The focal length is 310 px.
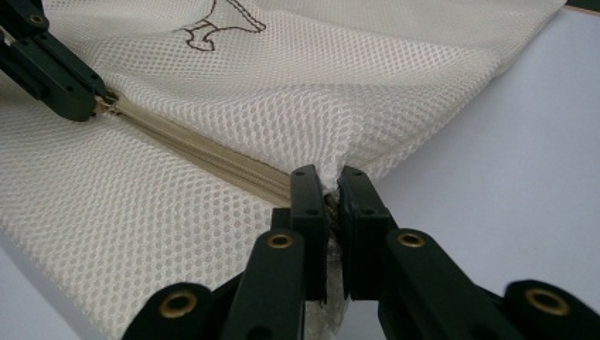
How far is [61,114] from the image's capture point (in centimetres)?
17.8

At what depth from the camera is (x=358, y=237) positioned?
7.6 centimetres

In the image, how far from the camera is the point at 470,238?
160 mm

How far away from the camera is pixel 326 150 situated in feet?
0.402

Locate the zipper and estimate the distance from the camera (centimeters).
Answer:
(205,152), 16.1 centimeters

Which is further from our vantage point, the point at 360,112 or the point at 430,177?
the point at 430,177

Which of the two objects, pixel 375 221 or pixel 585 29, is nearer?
pixel 375 221

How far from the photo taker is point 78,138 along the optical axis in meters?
0.182

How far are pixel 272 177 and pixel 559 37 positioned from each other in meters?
0.334

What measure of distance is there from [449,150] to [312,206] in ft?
0.499

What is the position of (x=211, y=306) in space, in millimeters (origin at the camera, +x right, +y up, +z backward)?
(-16, -24, -55)

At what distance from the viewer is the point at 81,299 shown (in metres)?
0.107

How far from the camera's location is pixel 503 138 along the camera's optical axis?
0.209m

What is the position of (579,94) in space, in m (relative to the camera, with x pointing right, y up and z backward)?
(0.224, 0.060, -0.244)

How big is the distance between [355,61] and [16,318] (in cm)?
24.3

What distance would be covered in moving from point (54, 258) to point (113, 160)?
62mm

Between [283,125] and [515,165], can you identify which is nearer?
[283,125]

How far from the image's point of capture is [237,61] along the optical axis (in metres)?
0.243
